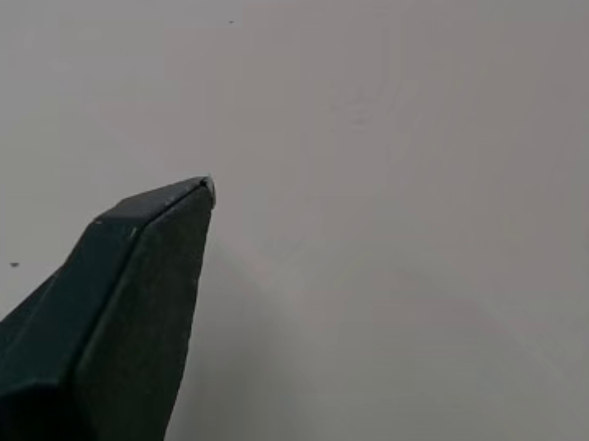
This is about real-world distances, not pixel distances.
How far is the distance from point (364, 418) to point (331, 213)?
0.143 ft

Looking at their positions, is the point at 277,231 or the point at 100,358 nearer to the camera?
the point at 100,358

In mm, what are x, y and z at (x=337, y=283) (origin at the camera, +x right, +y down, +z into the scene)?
(8, 11, 117)

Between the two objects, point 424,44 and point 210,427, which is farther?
point 424,44

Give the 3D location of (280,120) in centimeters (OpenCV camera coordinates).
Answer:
(-0.3, -2.4, 15.3)

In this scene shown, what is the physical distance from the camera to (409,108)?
0.151m

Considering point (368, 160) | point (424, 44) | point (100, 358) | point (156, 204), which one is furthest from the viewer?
point (424, 44)

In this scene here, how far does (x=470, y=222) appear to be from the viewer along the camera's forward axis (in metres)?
0.123

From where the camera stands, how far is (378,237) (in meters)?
0.123

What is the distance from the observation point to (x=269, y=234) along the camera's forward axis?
0.127 metres

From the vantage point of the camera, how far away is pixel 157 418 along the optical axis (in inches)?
3.25

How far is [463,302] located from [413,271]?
0.036ft

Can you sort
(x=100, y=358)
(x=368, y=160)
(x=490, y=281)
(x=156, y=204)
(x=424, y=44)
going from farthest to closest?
(x=424, y=44)
(x=368, y=160)
(x=490, y=281)
(x=156, y=204)
(x=100, y=358)

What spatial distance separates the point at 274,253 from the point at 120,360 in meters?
0.056

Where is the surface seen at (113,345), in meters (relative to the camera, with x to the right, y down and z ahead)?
(-0.018, 0.012, 0.068)

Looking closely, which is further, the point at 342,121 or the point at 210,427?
the point at 342,121

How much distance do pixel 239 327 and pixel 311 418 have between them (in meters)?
0.021

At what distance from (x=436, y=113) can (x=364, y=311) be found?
0.192ft

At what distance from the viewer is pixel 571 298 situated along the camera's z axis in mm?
108

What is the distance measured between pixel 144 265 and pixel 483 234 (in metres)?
0.068

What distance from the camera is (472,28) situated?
6.83 inches

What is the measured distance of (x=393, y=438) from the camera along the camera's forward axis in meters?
0.096

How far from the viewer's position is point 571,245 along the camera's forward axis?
0.378 feet
